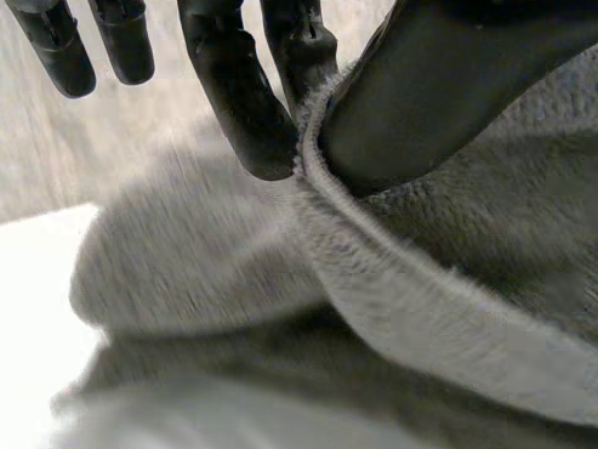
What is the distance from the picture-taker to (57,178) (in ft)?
1.997

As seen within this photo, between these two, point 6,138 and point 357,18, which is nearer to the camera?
point 6,138

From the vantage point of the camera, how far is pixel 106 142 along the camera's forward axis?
0.637 meters

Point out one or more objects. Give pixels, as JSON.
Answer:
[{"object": "towel", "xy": [432, 324]}]

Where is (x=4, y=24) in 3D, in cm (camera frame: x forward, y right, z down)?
(53.3, -34.5, -23.4)

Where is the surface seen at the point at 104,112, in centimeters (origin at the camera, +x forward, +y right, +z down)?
(62.8, -26.3, -15.2)

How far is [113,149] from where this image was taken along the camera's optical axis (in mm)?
646

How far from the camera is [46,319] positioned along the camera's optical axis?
336 mm

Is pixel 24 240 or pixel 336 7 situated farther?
pixel 336 7

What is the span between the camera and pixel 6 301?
1.213 feet

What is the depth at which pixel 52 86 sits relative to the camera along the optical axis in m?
0.581

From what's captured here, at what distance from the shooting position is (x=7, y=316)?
345mm

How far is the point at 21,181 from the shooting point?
1.907ft

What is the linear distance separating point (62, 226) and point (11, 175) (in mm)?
103

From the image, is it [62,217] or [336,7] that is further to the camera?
[336,7]

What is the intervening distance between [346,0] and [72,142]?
53.8cm

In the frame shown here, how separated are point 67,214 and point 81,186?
1.92 inches

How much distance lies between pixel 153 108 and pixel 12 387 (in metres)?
0.483
